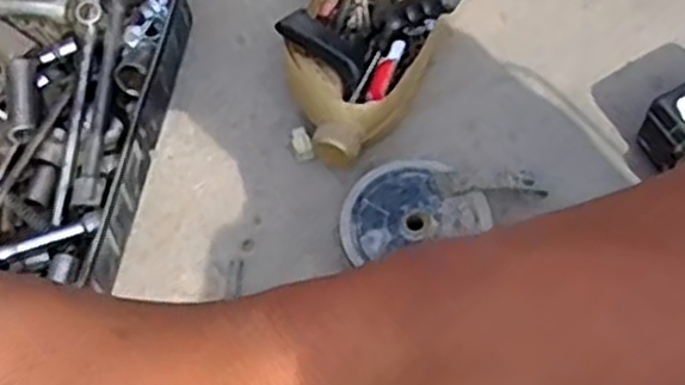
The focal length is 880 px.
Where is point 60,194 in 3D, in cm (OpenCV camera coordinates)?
(-25.8, 0.1, 80.3)

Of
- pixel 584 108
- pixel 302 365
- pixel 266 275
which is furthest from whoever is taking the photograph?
pixel 584 108

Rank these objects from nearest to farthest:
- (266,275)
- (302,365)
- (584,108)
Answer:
(302,365)
(266,275)
(584,108)

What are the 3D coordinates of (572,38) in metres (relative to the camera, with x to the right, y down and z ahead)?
(0.235, -0.157, 0.892)

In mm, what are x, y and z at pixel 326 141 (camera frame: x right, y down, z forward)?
(-14, -46, 785)

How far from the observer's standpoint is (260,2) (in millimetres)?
923

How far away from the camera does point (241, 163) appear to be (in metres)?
0.839

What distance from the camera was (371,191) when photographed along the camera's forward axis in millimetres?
770

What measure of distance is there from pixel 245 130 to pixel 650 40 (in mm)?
422

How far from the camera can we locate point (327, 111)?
81.5 centimetres

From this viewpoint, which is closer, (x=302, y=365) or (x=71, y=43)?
(x=302, y=365)

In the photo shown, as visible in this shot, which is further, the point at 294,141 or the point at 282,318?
the point at 294,141

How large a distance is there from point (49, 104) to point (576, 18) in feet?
1.758

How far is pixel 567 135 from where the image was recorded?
2.717 ft

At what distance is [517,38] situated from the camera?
2.934 feet

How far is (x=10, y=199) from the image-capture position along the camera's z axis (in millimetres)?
809

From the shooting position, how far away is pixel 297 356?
0.187m

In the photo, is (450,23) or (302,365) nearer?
(302,365)

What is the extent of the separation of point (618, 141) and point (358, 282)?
67.7 cm

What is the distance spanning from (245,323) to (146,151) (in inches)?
25.71

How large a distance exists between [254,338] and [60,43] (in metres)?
0.753

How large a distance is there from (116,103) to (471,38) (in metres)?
0.363

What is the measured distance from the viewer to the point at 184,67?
896 millimetres
